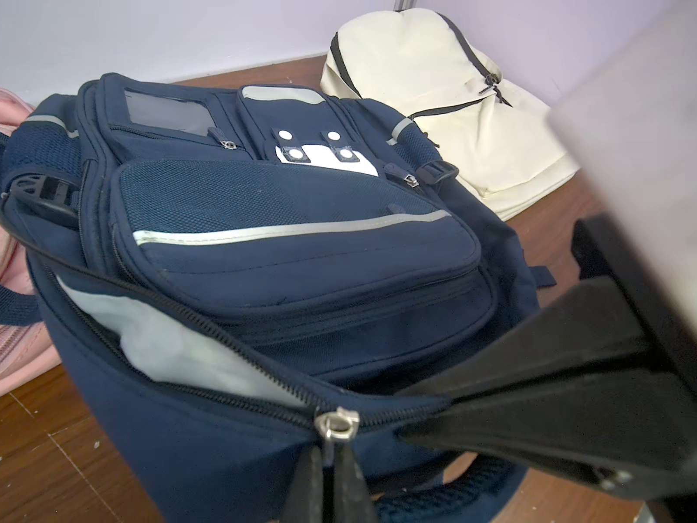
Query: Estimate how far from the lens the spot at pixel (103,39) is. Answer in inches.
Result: 14.7 inches
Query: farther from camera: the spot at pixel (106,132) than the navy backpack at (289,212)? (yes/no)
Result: yes
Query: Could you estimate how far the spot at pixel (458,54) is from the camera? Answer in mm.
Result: 499 millimetres
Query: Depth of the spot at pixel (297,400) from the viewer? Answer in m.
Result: 0.089 metres
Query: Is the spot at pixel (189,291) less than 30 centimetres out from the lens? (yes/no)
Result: yes
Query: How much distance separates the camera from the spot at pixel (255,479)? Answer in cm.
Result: 9.1 centimetres
